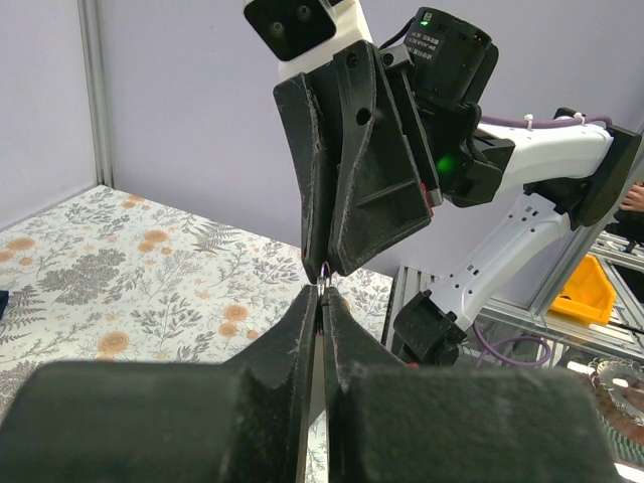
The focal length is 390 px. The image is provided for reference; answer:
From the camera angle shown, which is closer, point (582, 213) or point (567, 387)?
point (567, 387)

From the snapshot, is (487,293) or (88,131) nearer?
(487,293)

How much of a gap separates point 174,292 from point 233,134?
35.5 centimetres

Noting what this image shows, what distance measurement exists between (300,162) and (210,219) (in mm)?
781

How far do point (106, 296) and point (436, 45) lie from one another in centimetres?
59.6

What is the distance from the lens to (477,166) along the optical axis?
304 millimetres

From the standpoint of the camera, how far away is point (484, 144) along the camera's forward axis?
0.326 m

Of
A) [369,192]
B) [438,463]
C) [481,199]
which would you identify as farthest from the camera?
[481,199]

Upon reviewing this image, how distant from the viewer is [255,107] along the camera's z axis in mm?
778

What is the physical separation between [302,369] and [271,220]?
0.831 m

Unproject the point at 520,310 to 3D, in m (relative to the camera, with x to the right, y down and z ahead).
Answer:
(0.415, 0.135, 0.823)

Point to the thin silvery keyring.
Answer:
(325, 272)

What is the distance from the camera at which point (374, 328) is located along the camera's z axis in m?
0.684

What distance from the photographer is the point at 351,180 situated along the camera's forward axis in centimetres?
17.2

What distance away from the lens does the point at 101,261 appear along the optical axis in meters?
0.685

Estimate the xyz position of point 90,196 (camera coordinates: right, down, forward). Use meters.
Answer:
(-0.515, -0.110, 0.852)

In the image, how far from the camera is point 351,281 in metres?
0.786

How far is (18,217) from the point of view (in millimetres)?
749
